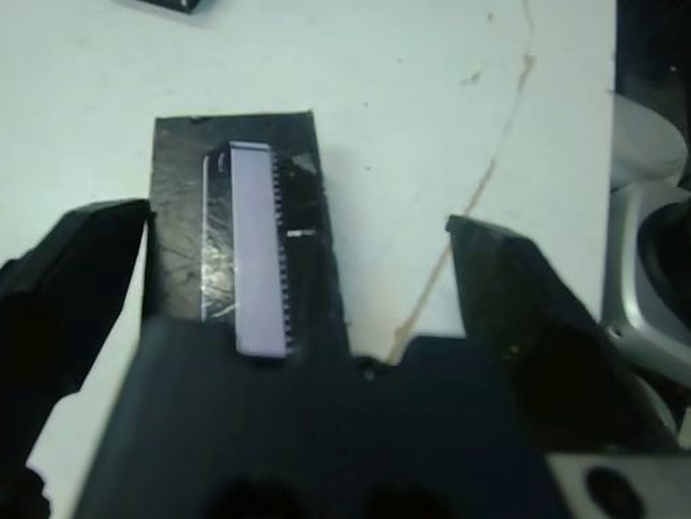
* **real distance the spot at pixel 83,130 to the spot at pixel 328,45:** 0.116 metres.
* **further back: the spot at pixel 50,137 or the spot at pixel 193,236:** The spot at pixel 50,137.
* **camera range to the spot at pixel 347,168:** 0.160 metres.
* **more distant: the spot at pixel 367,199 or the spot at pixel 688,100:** The spot at pixel 688,100.
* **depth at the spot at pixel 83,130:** 0.147 metres.
